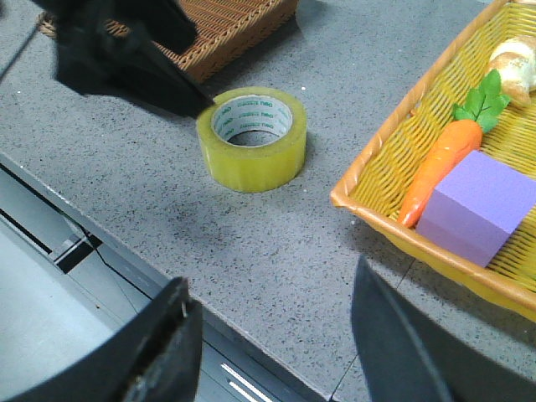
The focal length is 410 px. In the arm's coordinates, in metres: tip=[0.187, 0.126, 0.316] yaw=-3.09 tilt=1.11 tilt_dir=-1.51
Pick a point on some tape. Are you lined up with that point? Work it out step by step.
Tape: at (261, 167)
Where the gripper would land if lowered vertically: below the picture
Gap right in the picture ≈ -0.014 m
Gap up in the picture ≈ 0.225 m
Picture right, in the arm's axes = (cos(yaw), sin(yaw)) = (cos(-3.09), sin(-3.09)) = (-0.999, -0.052)
Picture up, in the arm's axes = (-sin(yaw), cos(yaw)) = (0.052, -0.999)
Move = gap right × picture right + gap up × picture up = -0.014 × (-0.999, -0.052) + 0.225 × (0.052, -0.999) = (0.026, -0.224) m
New position = tip + move = (0.187, 0.126) + (0.026, -0.224) = (0.213, -0.098) m
Length of the move = √(0.026² + (-0.224)²) = 0.226 m
Lined up (within 0.02 m)? 0.226 ≥ 0.02, so no
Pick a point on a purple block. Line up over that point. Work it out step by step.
Purple block: at (479, 204)
Where the gripper would land if lowered vertically: below the picture
Gap right in the picture ≈ 0.146 m
Gap up in the picture ≈ 0.142 m
Picture right, in the arm's axes = (cos(yaw), sin(yaw)) = (cos(-3.09), sin(-3.09)) = (-0.999, -0.052)
Picture up, in the arm's axes = (-sin(yaw), cos(yaw)) = (0.052, -0.999)
Move = gap right × picture right + gap up × picture up = 0.146 × (-0.999, -0.052) + 0.142 × (0.052, -0.999) = (-0.138, -0.149) m
New position = tip + move = (0.187, 0.126) + (-0.138, -0.149) = (0.049, -0.023) m
Length of the move = √((-0.138)² + (-0.149)²) = 0.203 m
Lined up already (within 0.02 m)? 0.203 ≥ 0.02, so no
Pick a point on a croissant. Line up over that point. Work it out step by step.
Croissant: at (512, 58)
Where the gripper would land if lowered vertically: below the picture
Gap right in the picture ≈ 0.253 m
Gap up in the picture ≈ 0.342 m
Picture right, in the arm's axes = (cos(yaw), sin(yaw)) = (cos(-3.09), sin(-3.09)) = (-0.999, -0.052)
Picture up, in the arm's axes = (-sin(yaw), cos(yaw)) = (0.052, -0.999)
Move = gap right × picture right + gap up × picture up = 0.253 × (-0.999, -0.052) + 0.342 × (0.052, -0.999) = (-0.235, -0.355) m
New position = tip + move = (0.187, 0.126) + (-0.235, -0.355) = (-0.048, -0.229) m
Length of the move = √((-0.235)² + (-0.355)²) = 0.426 m
Lined up already (within 0.02 m)? 0.426 ≥ 0.02, so no
